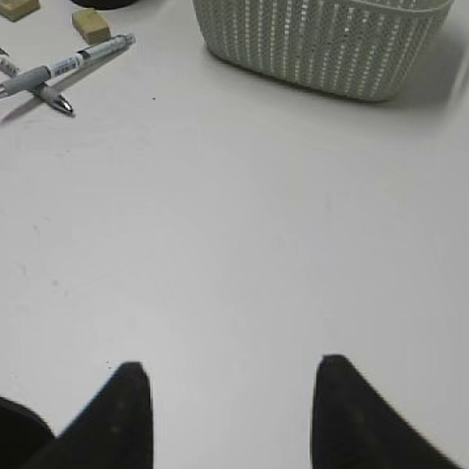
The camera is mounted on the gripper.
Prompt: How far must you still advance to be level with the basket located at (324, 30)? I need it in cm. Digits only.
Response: 40.2

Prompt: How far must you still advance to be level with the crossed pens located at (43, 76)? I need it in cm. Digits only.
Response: 41.9

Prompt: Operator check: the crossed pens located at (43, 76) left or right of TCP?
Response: left

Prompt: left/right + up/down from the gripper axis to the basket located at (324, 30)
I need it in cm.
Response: 7.3 right, 3.9 up

